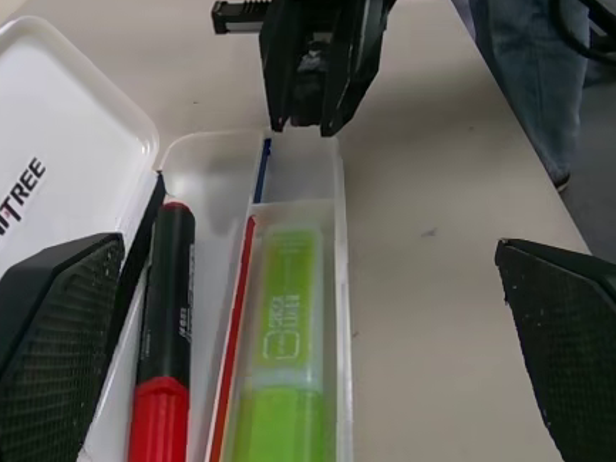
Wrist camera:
**I'd like the distance from the camera to the red marker at (160, 375). Tell me briefly.**
Maybe 18.4cm.

**What depth would a depth sensor at the camera report for the lime-green highlighter at (278, 391)? Answer in a sentence.**
I'd say 18.3cm.

**Does the gap between the lens and the surface at (502, 213) exceed 10cm? True or false?**
True.

